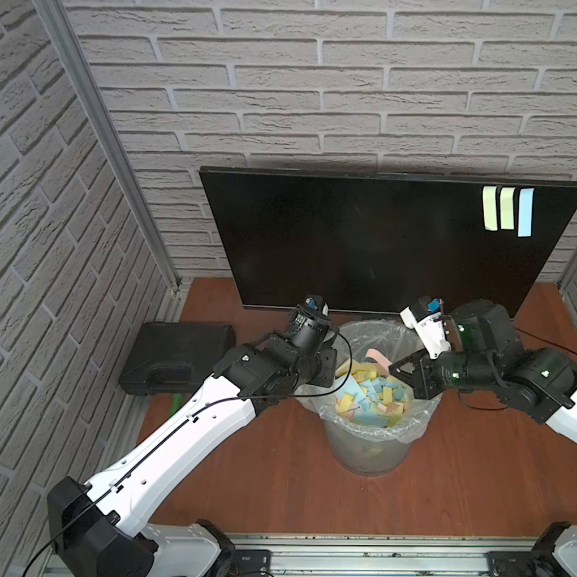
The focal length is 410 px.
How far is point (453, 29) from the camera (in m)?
0.762
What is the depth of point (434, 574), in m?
0.770
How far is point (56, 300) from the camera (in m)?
0.763
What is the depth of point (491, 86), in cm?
84.2
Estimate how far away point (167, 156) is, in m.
0.960
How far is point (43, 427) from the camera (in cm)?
73.8
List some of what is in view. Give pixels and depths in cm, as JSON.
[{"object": "yellow-green sticky note", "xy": [507, 194], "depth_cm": 65.1}, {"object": "blue sticky note", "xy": [526, 194], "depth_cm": 64.6}, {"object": "black plastic tool case", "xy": [158, 362], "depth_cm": 95.9}, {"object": "grey waste bin", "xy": [357, 453], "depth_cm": 77.0}, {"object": "green sticky note", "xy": [489, 192], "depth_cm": 64.9}]
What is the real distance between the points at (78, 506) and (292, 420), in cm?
55.8
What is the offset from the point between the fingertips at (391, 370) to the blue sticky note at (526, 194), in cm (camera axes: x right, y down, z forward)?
20.7, -28.3, -5.6
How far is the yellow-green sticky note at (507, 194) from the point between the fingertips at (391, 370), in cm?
34.1
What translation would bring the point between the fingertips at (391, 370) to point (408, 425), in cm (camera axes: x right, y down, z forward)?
2.3, 8.3, -4.5
